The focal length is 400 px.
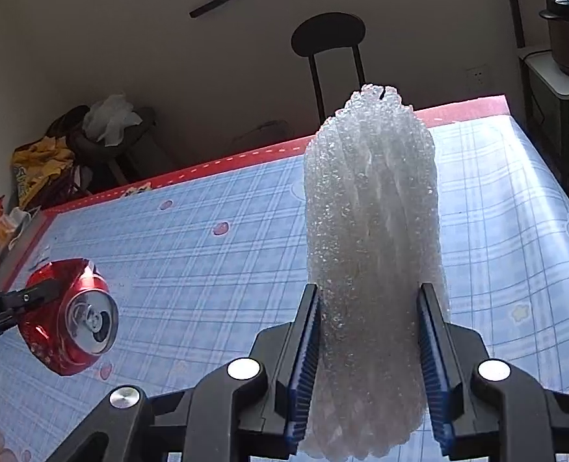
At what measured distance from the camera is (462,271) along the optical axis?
32.8 centimetres

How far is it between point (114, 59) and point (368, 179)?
1.589 metres

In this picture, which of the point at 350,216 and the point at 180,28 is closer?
the point at 350,216

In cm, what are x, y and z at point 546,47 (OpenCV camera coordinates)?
(87.0, -62.3, 104.0)

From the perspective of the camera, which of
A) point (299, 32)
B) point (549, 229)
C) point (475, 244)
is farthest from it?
point (299, 32)

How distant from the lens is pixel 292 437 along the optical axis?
0.071 meters

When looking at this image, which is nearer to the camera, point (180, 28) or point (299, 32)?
point (299, 32)

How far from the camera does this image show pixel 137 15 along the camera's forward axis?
125.0 centimetres

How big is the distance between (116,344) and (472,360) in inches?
19.82

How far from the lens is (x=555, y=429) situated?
5.6 cm

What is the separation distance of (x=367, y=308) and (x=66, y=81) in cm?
180.1

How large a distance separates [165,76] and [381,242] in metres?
1.508

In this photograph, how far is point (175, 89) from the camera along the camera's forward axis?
144.8 centimetres

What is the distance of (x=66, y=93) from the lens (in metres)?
1.512

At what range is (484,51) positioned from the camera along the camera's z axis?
1163mm

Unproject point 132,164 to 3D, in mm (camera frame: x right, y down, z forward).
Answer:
(-642, -259, 1572)

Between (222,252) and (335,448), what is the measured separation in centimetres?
40.7

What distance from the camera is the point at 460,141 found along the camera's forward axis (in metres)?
0.446

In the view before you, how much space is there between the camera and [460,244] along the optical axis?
347 mm

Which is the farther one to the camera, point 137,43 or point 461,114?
point 137,43

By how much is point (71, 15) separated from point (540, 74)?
67.25 inches

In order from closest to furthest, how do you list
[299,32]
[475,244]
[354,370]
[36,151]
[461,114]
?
[354,370], [475,244], [461,114], [299,32], [36,151]

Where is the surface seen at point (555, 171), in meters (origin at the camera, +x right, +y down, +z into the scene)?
(0.940, -0.198, 1.164)
